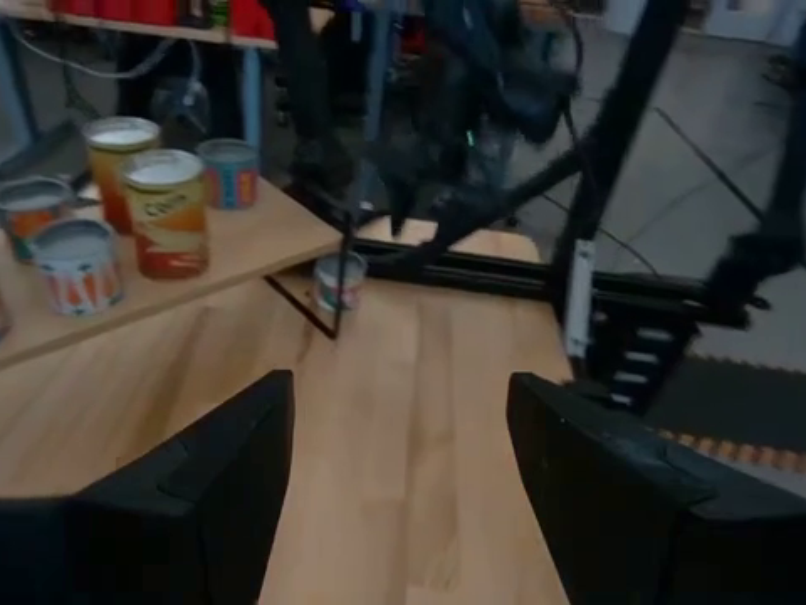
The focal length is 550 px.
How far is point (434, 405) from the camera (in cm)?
61.7
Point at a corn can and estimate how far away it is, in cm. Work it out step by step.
Location: (165, 170)
Endpoints: (162, 149), (172, 278)
Apparent size = √((172 − 162)² + (278 − 149)²) = 129 px
Physical size ≈ 11.5 cm
Distance from the camera = focal length × physical size / apparent size = 550 × 11.5 / 129 = 49.0 cm
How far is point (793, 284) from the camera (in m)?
2.682
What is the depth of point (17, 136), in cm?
274.9
